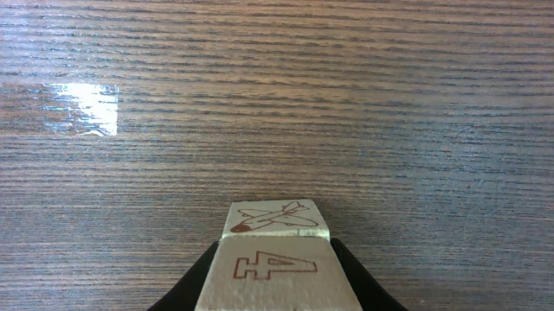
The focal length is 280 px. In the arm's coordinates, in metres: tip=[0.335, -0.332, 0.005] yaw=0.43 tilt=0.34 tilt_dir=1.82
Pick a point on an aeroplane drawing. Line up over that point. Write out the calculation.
Aeroplane drawing: pixel (262, 218)
Going straight down, the gripper lands at: (272, 237)
Error right in the image ≈ -0.004 m
Error up in the image ≈ 0.013 m
Image right, in the arm's axes = (cos(yaw), sin(yaw)) = (cos(0.43), sin(0.43)) = (0.909, 0.417)
Image up, in the arm's axes = (-sin(yaw), cos(yaw)) = (-0.417, 0.909)
Move = error right · image right + error up · image up = -0.004 · (0.909, 0.417) + 0.013 · (-0.417, 0.909) = (-0.009, 0.010) m
Target = tip + move = (0.335, -0.332) + (-0.009, 0.010) = (0.326, -0.322) m
Distance to move = √((-0.009)² + 0.010²) = 0.013 m
Already lined up (within 0.02 m)? 0.013 < 0.02, so yes
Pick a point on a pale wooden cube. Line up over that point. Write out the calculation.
Pale wooden cube: pixel (273, 272)
Going straight down, the gripper lands at: (272, 237)
Error right in the image ≈ -0.001 m
Error up in the image ≈ 0.007 m, after correcting for the viewing angle (in raw pixels, the point is below the landing spot)
Image right, in the arm's axes = (cos(yaw), sin(yaw)) = (cos(0.43), sin(0.43)) = (0.909, 0.417)
Image up, in the arm's axes = (-sin(yaw), cos(yaw)) = (-0.417, 0.909)
Move = error right · image right + error up · image up = -0.001 · (0.909, 0.417) + 0.007 · (-0.417, 0.909) = (-0.004, 0.006) m
Target = tip + move = (0.335, -0.332) + (-0.004, 0.006) = (0.331, -0.326) m
Distance to move = √((-0.004)² + 0.006²) = 0.007 m
Already lined up (within 0.02 m)? 0.007 < 0.02, so yes
